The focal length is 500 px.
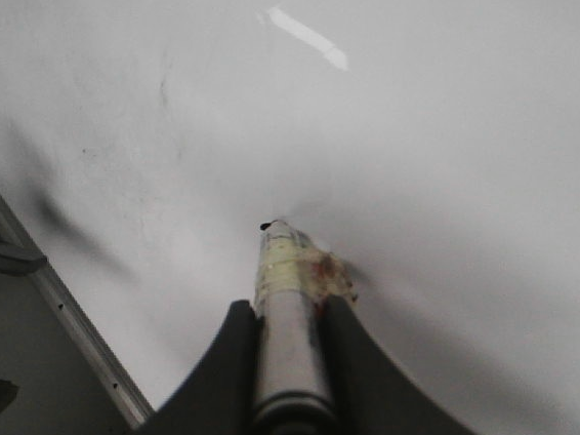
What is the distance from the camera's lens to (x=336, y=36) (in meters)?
0.187

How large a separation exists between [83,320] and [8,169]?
0.118 meters

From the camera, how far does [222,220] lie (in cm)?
22.9

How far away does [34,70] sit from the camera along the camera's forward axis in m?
0.302

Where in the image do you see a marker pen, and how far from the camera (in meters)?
(283, 263), 0.129 meters

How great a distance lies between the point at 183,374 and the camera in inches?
10.10

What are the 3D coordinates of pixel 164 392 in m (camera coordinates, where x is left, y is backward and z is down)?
(0.066, -0.267, 0.091)

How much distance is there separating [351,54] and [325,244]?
0.074 meters

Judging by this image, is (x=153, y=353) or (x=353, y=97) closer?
(x=353, y=97)

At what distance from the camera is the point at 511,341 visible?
16.9cm

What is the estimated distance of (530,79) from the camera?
0.155 metres

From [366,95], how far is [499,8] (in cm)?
5.1

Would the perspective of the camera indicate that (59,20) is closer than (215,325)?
No

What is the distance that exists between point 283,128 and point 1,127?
22.9 centimetres

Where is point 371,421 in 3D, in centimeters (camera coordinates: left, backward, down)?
(-1.1, -6.9, 2.7)

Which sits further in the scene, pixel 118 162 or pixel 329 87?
pixel 118 162

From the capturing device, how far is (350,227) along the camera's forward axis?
0.194 m

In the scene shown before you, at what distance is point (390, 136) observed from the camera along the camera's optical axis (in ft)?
0.592
